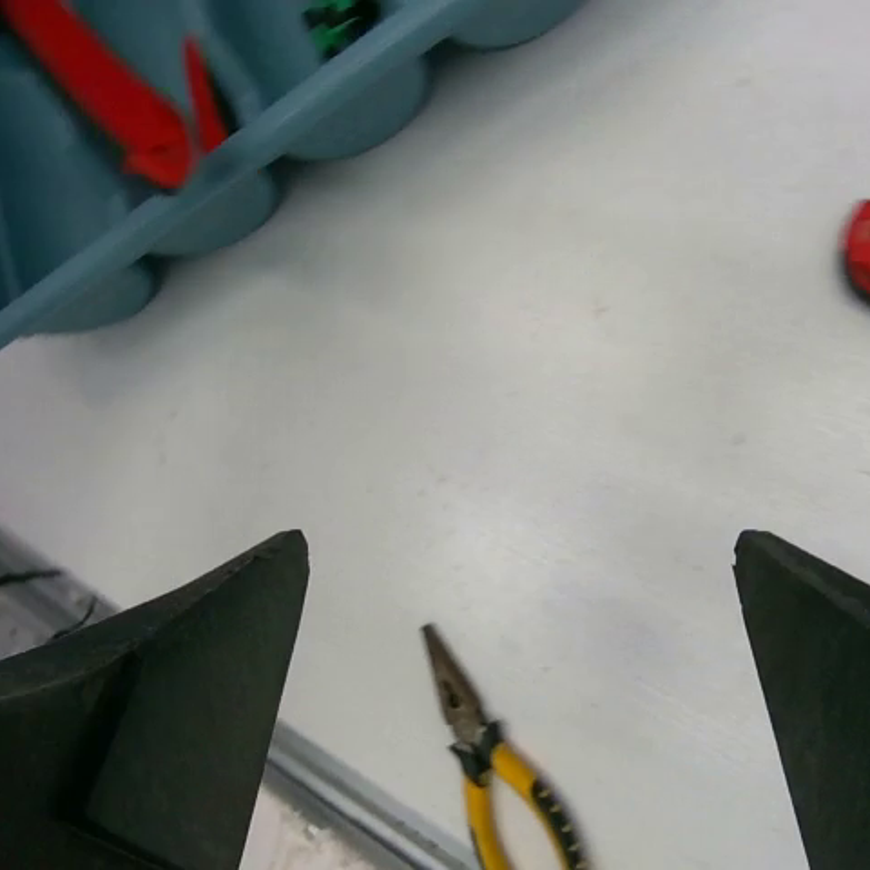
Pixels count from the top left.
Looking at this image, if the gripper moves 0.12 meters forward, will the fingertips travel beyond the yellow pliers at pixel (484, 753)? Reply YES or NO.
YES
Which horizontal direction in the frame should the gripper slide to line up with the yellow pliers at pixel (484, 753)?
Left
